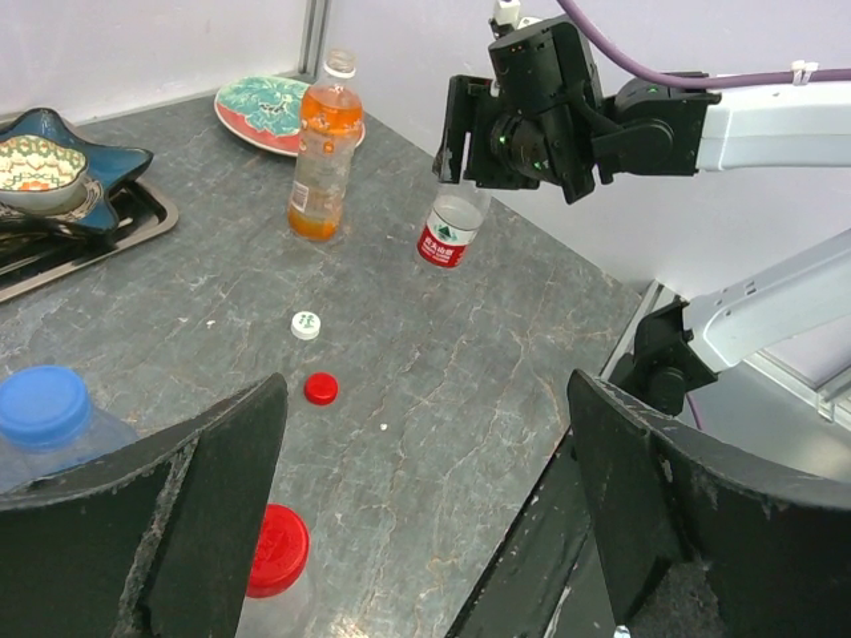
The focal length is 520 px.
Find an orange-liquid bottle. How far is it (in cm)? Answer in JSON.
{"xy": [333, 109], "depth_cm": 52.1}
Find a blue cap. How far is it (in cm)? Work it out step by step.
Pixel: (45, 404)
Endpoints: (45, 366), (45, 448)
Size in pixels = 448 - 366 = 82 px
Actual size: about 3.4 cm
Distance from the camera = focal length * actual size / size in pixels = 520 * 3.4 / 82 = 21.6 cm
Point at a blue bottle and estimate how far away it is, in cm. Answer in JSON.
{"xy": [55, 431], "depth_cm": 20.8}
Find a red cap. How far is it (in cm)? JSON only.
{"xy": [279, 564], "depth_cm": 19.3}
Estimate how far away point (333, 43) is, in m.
0.924
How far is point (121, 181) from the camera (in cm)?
56.9
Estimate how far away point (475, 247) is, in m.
0.742
